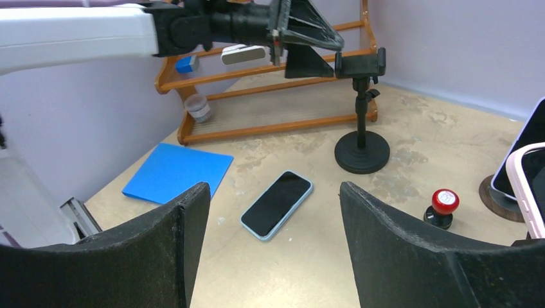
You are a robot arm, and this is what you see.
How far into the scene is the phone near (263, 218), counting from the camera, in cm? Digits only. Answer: 52.9
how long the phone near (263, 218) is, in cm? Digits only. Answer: 15.0
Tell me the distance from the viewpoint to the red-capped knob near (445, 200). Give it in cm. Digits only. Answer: 40.7
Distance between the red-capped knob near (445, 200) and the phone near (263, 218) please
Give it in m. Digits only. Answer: 0.304
